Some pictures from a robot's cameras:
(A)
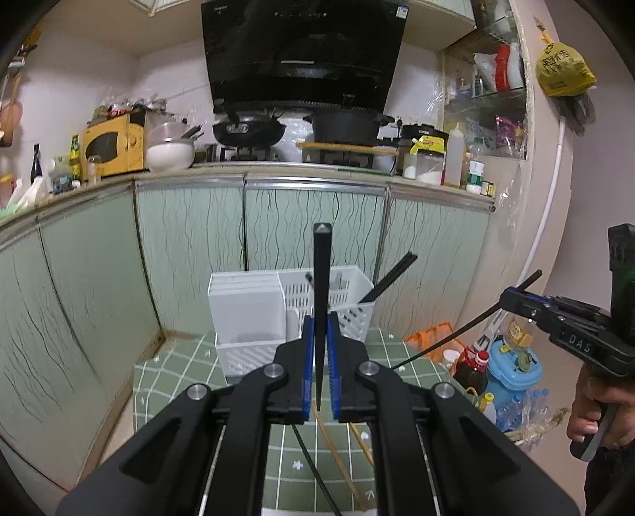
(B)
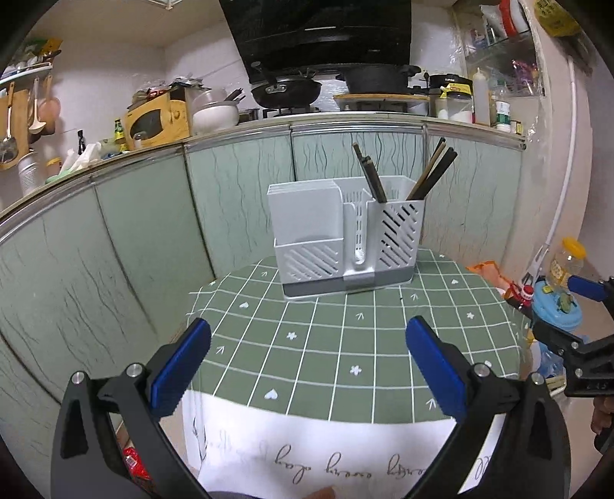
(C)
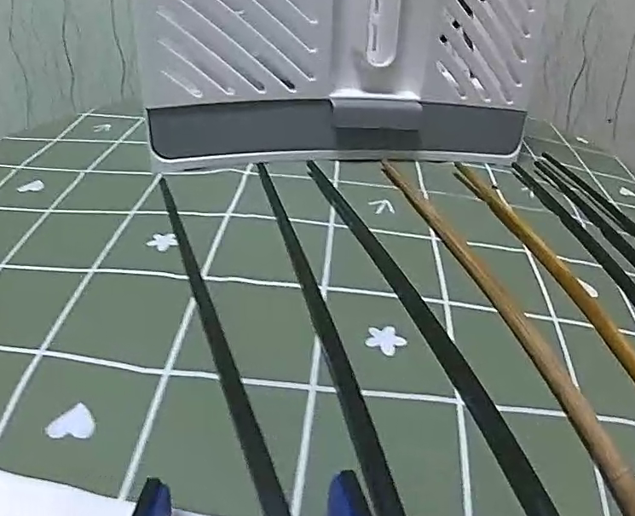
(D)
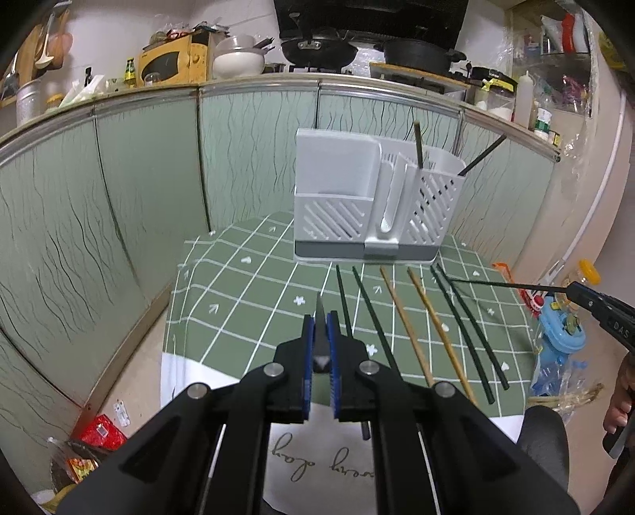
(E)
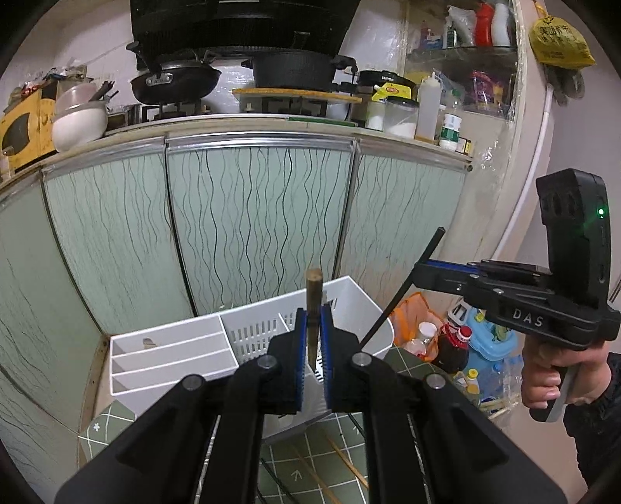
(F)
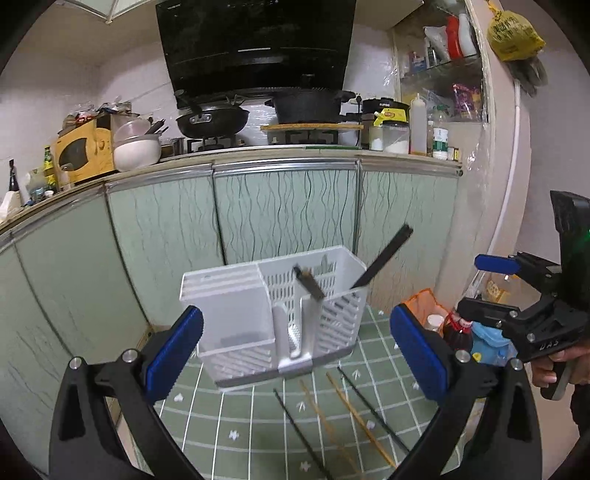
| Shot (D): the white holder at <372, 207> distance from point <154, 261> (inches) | 29.0 |
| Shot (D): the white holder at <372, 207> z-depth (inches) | 12.5 |
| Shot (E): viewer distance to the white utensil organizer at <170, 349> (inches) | 5.8 |
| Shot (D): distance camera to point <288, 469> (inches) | 5.7 |
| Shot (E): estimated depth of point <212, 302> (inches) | 27.1 |
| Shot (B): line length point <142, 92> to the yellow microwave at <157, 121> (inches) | 10.4 |
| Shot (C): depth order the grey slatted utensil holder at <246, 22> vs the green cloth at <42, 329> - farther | grey slatted utensil holder |
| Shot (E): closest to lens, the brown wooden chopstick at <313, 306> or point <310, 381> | brown wooden chopstick at <313, 306> |
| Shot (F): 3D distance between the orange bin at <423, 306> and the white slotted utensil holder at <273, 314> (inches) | 28.9 |
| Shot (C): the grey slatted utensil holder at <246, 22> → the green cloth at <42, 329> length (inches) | 7.2 |
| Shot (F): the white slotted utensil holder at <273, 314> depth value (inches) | 10.3 |
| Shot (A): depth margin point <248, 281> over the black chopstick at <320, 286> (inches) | 9.5 |
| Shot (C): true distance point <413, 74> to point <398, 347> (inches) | 7.1 |
